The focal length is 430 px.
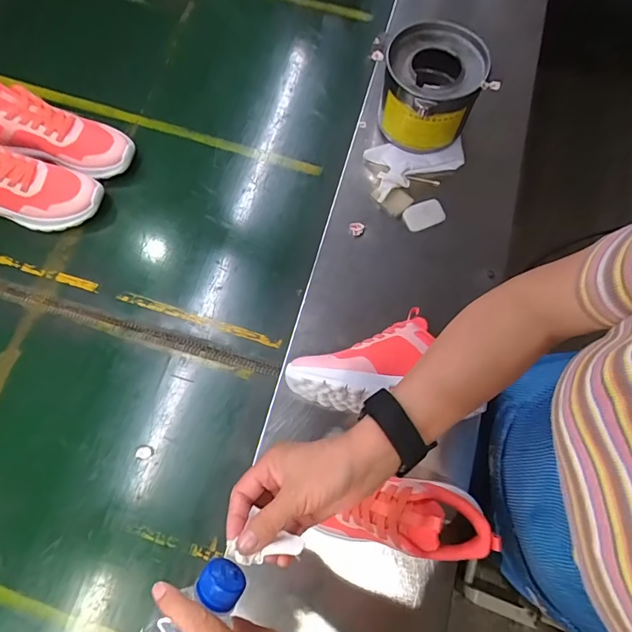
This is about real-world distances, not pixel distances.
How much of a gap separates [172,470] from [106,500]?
90 mm

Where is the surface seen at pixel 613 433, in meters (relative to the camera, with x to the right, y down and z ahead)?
(0.178, 0.070, 0.255)

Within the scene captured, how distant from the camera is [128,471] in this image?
1.824ft

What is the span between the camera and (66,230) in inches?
25.84

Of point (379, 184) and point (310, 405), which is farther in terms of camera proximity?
point (379, 184)

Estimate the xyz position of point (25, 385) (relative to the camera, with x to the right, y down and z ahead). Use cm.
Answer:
(-40.1, 9.5, 58.9)

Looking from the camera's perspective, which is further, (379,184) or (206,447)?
(379,184)

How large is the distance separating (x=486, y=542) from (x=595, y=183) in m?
1.323

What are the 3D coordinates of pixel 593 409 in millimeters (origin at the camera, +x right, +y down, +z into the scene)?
(173, 58, 266)

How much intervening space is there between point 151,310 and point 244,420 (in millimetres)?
211

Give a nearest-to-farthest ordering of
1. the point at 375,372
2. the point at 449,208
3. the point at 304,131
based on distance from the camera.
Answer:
the point at 375,372 < the point at 449,208 < the point at 304,131

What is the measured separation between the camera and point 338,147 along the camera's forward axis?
2.272 feet

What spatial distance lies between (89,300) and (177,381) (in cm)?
18.3

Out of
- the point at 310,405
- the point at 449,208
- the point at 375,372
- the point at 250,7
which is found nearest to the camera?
the point at 375,372

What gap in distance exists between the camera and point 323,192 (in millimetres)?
690

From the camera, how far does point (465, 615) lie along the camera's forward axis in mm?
1087

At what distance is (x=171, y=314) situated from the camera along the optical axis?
2.035 ft

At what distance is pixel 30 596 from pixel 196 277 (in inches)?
17.51

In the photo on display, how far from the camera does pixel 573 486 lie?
0.917 feet

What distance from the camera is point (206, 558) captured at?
1.723 ft

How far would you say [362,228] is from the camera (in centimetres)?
62.8

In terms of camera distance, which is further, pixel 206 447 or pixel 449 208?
pixel 449 208

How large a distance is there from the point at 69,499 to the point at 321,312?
1.334 feet
